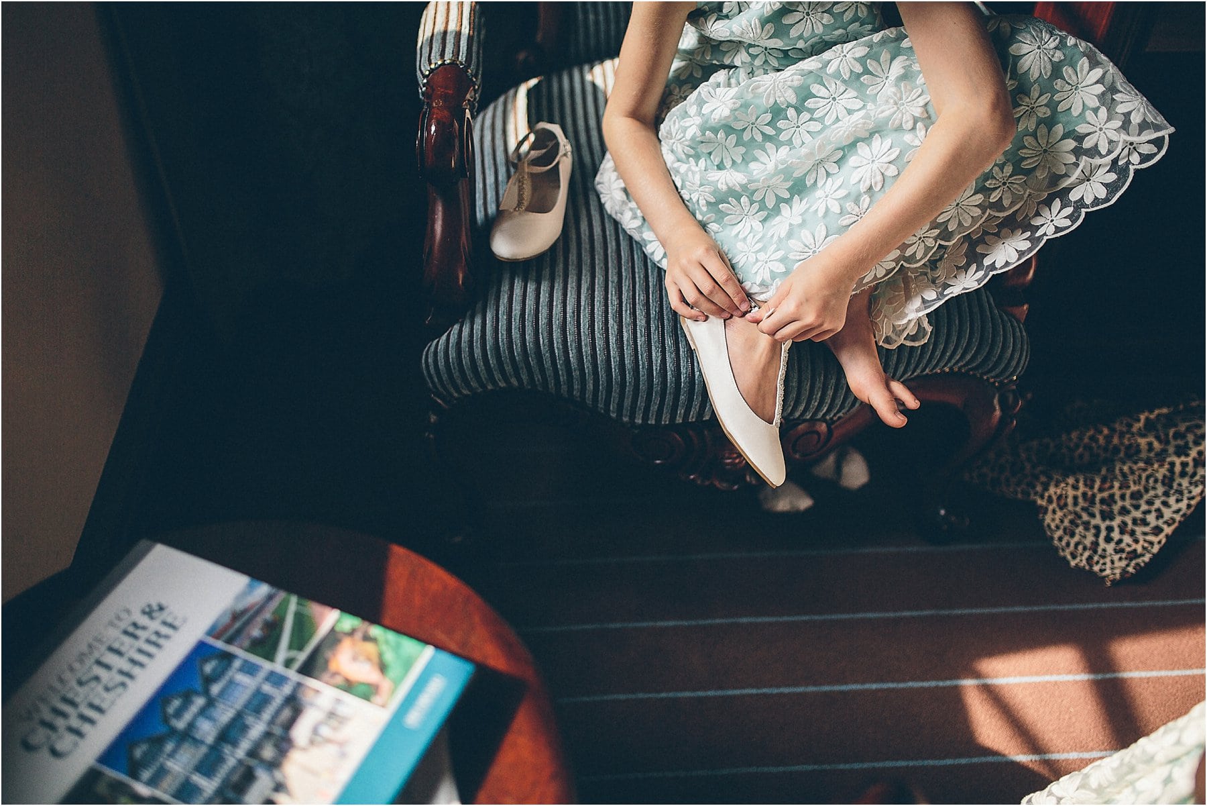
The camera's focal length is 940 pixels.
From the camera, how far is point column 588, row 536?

Maybe 121 cm.

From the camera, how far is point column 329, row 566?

Maybe 77 cm.

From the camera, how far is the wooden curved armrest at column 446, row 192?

Maybe 91 cm.

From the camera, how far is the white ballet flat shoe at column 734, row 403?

Maybe 90 cm.

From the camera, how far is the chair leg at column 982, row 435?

Maybe 108 cm.

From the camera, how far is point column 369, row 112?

Maybe 133 cm.

